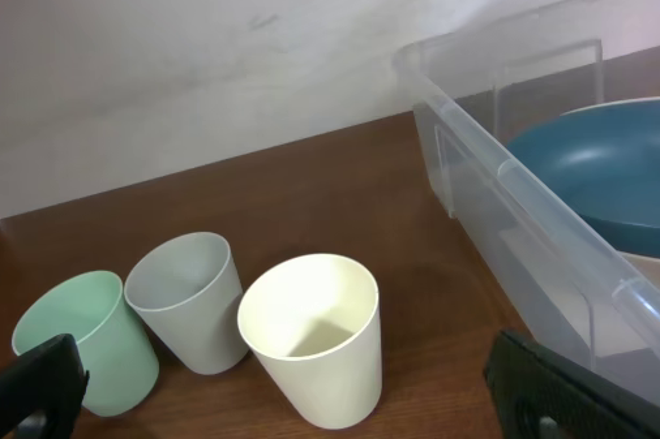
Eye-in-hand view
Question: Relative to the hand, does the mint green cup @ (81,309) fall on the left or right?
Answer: left

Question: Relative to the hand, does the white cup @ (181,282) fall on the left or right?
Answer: left

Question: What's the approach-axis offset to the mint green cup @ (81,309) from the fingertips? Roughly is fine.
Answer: 18 centimetres

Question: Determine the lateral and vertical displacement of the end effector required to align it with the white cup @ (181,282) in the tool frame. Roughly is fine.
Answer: left by 8 centimetres and down by 12 centimetres

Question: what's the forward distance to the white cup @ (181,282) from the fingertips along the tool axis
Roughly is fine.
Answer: 20 centimetres

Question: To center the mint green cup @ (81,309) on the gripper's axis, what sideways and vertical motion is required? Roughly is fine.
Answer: left by 16 centimetres and down by 14 centimetres

